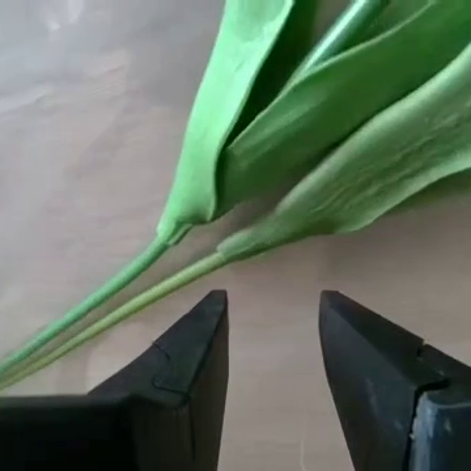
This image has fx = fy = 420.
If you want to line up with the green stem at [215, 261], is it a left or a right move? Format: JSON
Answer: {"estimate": "left"}
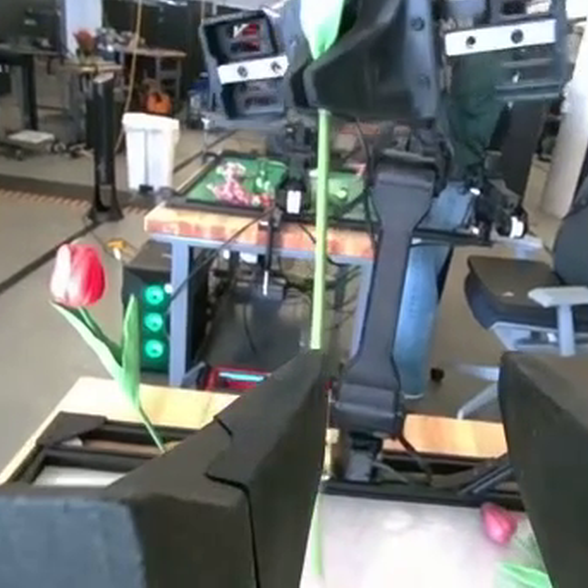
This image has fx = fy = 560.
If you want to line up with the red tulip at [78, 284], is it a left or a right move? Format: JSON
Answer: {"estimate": "left"}
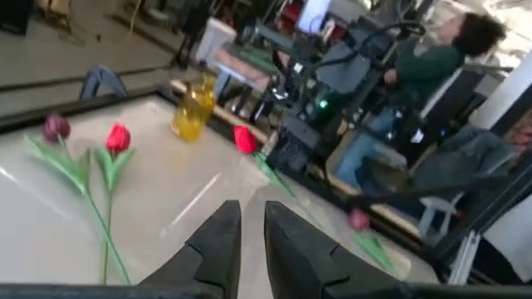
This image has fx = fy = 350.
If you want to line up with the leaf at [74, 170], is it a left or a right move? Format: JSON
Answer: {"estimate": "left"}
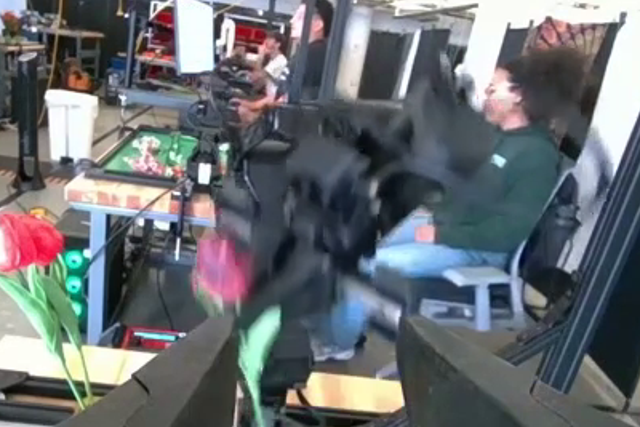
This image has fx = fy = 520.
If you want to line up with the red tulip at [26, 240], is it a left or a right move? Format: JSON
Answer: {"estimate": "left"}
